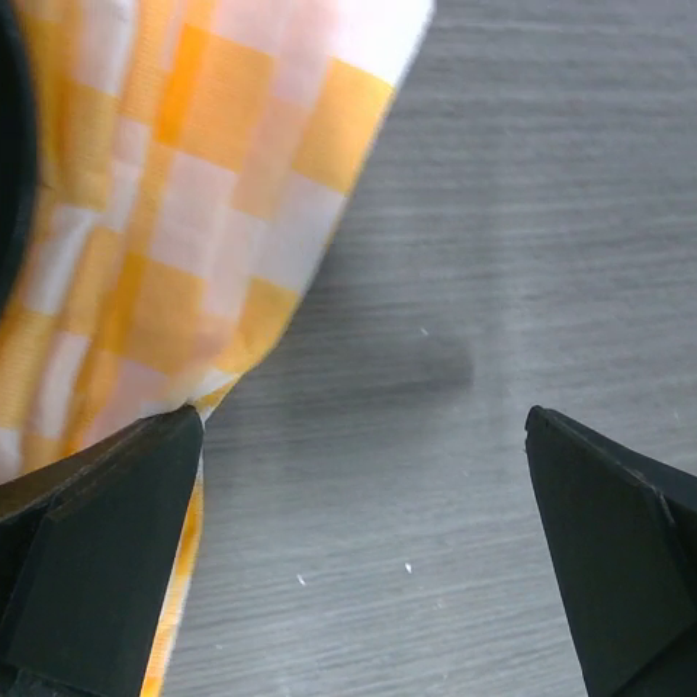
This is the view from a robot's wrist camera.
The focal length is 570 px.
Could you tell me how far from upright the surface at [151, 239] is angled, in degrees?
73
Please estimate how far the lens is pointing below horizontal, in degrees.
71
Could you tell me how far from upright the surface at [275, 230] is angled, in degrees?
86
